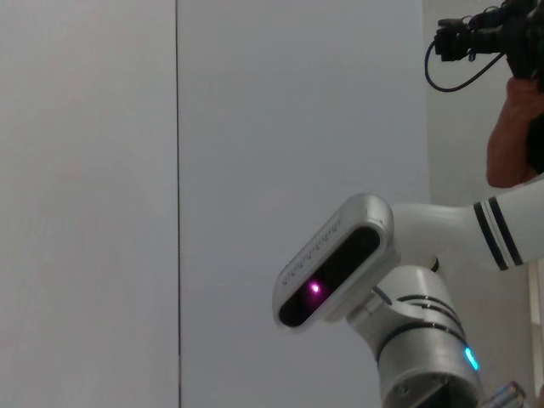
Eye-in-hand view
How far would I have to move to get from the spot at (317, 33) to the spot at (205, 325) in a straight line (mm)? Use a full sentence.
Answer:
The Euclidean distance from the spot at (317, 33) to the spot at (205, 325) measures 466 millimeters.
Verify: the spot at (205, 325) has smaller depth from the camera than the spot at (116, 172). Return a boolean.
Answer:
false
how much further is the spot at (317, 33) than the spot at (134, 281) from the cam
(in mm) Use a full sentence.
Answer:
The offset in depth of the spot at (317, 33) relative to the spot at (134, 281) is 131 millimeters.
